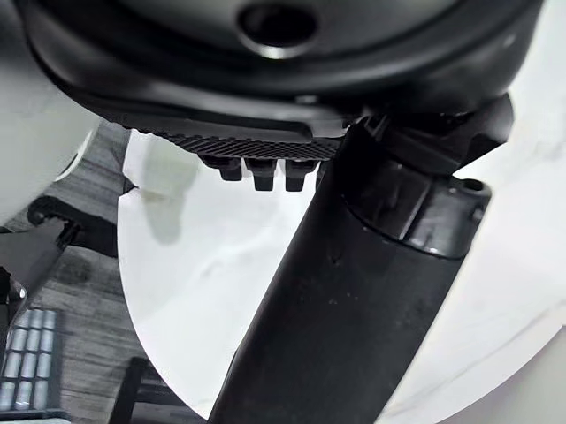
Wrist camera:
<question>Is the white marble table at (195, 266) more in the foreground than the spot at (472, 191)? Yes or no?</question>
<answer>no</answer>
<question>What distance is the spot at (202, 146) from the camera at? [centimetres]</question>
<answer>Roughly 7.4 cm from the viewpoint.</answer>
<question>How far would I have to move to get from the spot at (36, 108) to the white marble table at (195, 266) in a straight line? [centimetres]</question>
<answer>Roughly 18.9 cm.</answer>
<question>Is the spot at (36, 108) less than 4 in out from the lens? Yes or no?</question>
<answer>no</answer>
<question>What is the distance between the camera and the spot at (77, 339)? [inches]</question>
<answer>Roughly 29.3 in from the viewpoint.</answer>
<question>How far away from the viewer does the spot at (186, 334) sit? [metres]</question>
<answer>0.301 m from the camera.</answer>
